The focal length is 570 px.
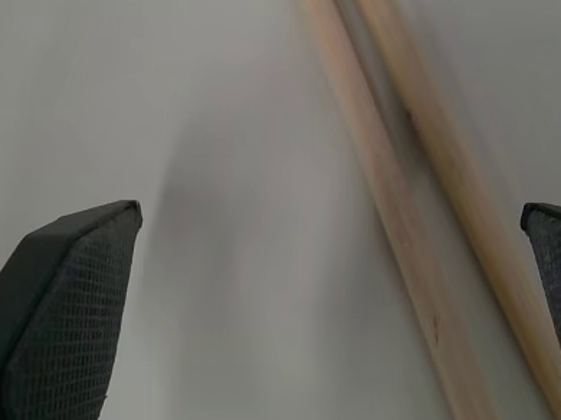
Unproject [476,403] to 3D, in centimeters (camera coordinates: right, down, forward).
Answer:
(3.9, 3.8, 11.3)

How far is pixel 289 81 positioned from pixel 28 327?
80 mm

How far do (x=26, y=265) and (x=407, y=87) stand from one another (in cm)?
8.7

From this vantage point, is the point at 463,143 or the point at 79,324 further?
the point at 463,143

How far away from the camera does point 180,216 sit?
0.391ft

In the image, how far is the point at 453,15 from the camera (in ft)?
0.42

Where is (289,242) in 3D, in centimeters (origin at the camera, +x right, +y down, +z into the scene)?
(0.2, 0.7, 11.9)

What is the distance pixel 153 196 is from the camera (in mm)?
120

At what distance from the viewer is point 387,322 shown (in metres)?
0.12

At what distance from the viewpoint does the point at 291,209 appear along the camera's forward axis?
120 millimetres

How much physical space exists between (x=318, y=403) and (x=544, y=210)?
57mm

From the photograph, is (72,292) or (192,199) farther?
(192,199)

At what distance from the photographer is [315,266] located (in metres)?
0.12

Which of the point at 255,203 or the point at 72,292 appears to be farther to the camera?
the point at 255,203

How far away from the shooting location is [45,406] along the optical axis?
0.07m

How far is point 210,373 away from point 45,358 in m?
0.05

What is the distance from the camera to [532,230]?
0.10 meters

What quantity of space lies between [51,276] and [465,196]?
85mm

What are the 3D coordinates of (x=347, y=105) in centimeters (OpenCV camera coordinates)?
(1.5, -2.3, 12.3)

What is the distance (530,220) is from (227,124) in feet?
0.21

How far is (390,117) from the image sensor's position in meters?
0.12
